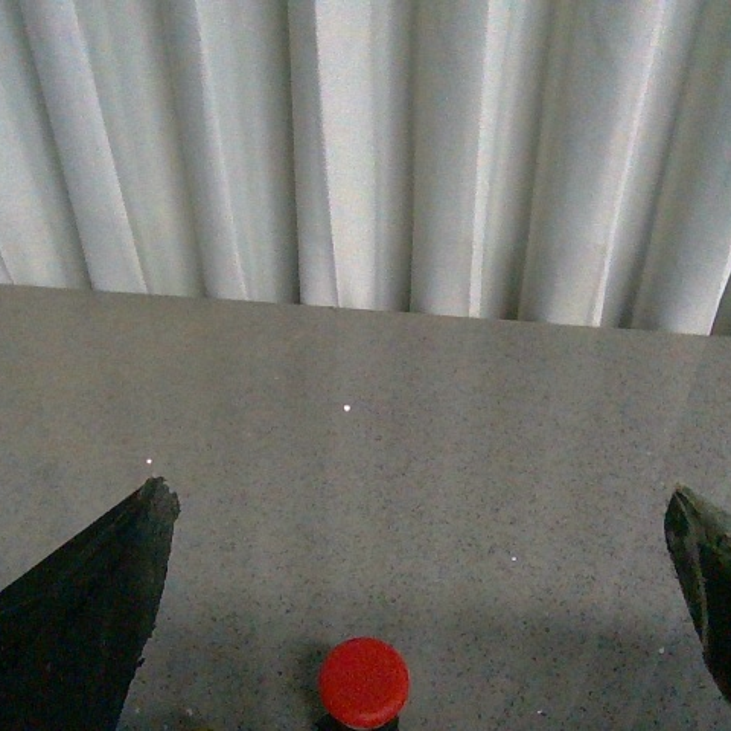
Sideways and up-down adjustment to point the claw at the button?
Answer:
0.006 m to the left and 0.164 m down in the gripper frame.
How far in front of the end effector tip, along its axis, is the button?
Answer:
Approx. 0.074 m.
